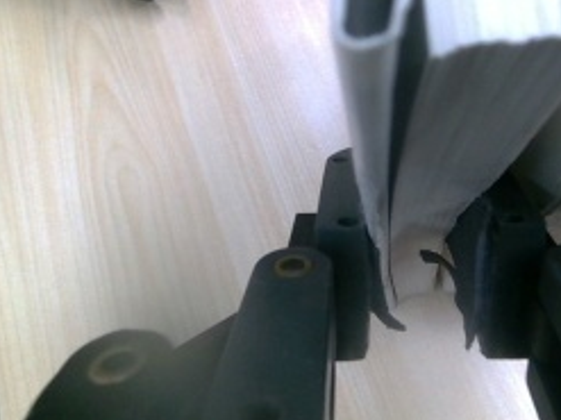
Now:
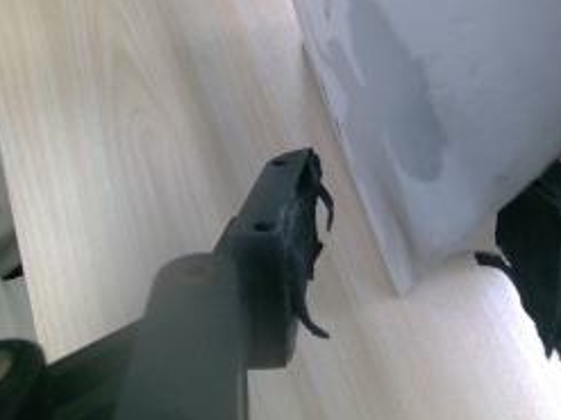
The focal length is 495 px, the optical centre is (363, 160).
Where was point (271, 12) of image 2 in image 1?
[259, 51]
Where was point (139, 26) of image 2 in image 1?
[121, 57]
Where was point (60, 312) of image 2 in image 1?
[22, 359]
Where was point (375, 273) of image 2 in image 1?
hidden
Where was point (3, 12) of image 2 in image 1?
out of view
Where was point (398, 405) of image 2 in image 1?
out of view
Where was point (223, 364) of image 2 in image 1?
on the gripper
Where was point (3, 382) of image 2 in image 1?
on the gripper
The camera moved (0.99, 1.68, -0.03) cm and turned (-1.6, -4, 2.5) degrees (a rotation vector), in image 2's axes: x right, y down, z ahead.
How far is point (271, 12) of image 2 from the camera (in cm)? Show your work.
Same point in image 1: (259, 51)
Lens distortion: small
With the camera's turn undone = (259, 51) rotated by (1.6, 4, -2.5) degrees = (289, 42)
Disparity in y = 42 − 12 = 30 px
Pixels from centre = 42 − 160 = -118 px
Depth = (focal length × move down − pixels from centre × move ahead) ÷ disparity = (495 × 1.68 − (-118) × (-0.03)) ÷ 30 = (831.6 − 3.54) ÷ 30 = 828.06 ÷ 30 = 27.6 cm
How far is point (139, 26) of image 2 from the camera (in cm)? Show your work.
Same point in image 1: (121, 57)
Lens distortion: small
With the camera's turn undone = (121, 57) rotated by (1.6, 4, -2.5) degrees = (157, 56)
Disparity in y = 56 − 26 = 30 px
Pixels from centre = 56 − 160 = -104 px
Depth = (focal length × move down − pixels from centre × move ahead) ÷ disparity = (495 × 1.68 − (-104) × (-0.03)) ÷ 30 = (831.6 − 3.12) ÷ 30 = 828.48 ÷ 30 = 27.6 cm
